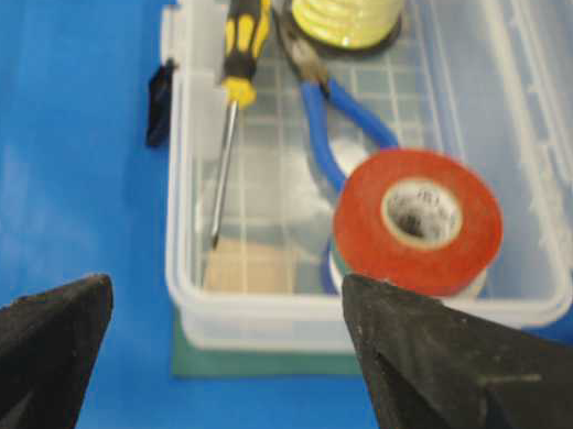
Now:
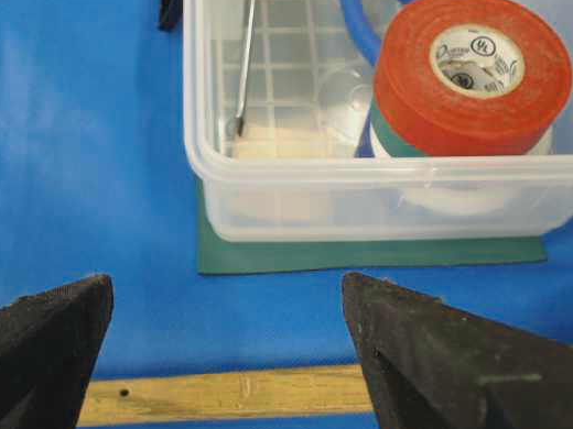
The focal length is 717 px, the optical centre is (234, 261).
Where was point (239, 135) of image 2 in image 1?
[213, 249]
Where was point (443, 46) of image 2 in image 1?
[393, 198]
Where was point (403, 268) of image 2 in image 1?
[355, 380]
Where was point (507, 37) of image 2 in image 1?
[448, 192]
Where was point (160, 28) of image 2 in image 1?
[148, 144]
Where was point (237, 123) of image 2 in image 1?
[212, 240]
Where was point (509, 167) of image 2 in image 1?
hidden
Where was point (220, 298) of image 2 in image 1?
[190, 401]
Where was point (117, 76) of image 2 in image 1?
[106, 188]
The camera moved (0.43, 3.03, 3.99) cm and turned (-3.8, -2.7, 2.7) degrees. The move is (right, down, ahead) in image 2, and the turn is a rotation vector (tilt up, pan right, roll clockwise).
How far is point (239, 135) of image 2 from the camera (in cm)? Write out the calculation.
Same point in image 1: (213, 249)
Lens distortion: small
Corrected for the turn = (213, 249) rotated by (3.8, 2.7, -2.7) degrees = (245, 202)
Shift in y = 202 − 135 = 67 px
Pixels from centre = 202 − 261 = -59 px
Depth = (focal length × move down − pixels from centre × move ahead) / shift = (717 × 3.03 − (-59) × 3.99) / 67 = (2172.51 − (-235.41)) / 67 = 2407.92 / 67 = 35.9 cm
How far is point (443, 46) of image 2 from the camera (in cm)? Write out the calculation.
Same point in image 1: (393, 198)
Lens distortion: small
Corrected for the turn = (393, 198) rotated by (3.8, 2.7, -2.7) degrees = (426, 140)
Shift in y = 140 − 46 = 94 px
Pixels from centre = 140 − 261 = -121 px
Depth = (focal length × move down − pixels from centre × move ahead) / shift = (717 × 3.03 − (-121) × 3.99) / 94 = (2172.51 − (-482.79)) / 94 = 2655.3 / 94 = 28.2 cm
